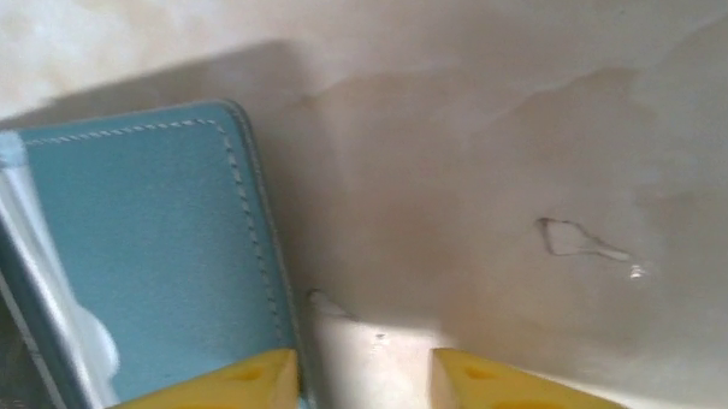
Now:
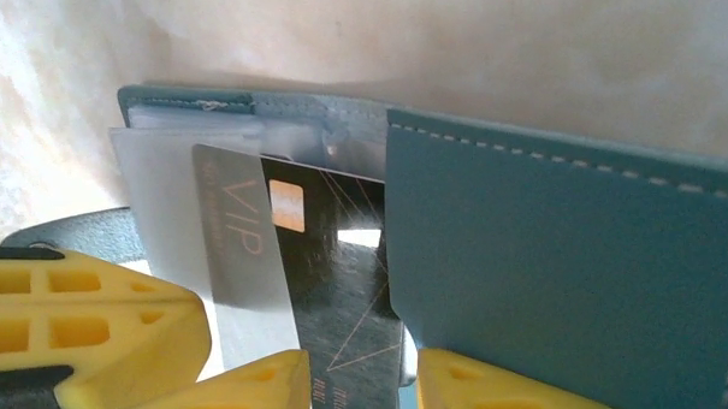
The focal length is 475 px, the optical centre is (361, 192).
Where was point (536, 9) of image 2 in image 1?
[118, 60]
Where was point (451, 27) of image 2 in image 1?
[69, 77]
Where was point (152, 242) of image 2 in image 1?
out of view
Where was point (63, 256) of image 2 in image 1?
out of view
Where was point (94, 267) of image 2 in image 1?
out of view
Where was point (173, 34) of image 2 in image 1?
out of view
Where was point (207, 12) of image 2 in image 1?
out of view
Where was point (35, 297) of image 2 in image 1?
out of view
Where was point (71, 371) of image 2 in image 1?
out of view
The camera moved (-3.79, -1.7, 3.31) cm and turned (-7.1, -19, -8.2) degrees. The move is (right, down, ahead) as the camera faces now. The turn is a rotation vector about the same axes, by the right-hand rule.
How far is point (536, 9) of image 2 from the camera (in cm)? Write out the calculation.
Match in image 1: (118, 60)
Lens distortion: small
Without the rotation = (118, 60) rotated by (7.1, 19, 8.2) degrees = (310, -11)
Disparity in x = 310 - 536 = -226 px
Pixels from centre = 310 - 361 = -51 px
Depth = (focal length * move right - pixels from centre * move ahead) / disparity = (475 * (-3.79) - (-51) * 3.31) / (-226) = (-1800.25 - (-168.81)) / (-226) = -1631.44 / (-226) = 7.2 cm
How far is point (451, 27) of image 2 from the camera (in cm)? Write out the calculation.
Match in image 1: (69, 77)
Lens distortion: small
Without the rotation = (69, 77) rotated by (7.1, 19, 8.2) degrees = (268, 4)
Disparity in x = 268 - 451 = -183 px
Pixels from centre = 268 - 361 = -93 px
Depth = (focal length * move right - pixels from centre * move ahead) / disparity = (475 * (-3.79) - (-93) * 3.31) / (-183) = (-1800.25 - (-307.83)) / (-183) = -1492.42 / (-183) = 8.2 cm
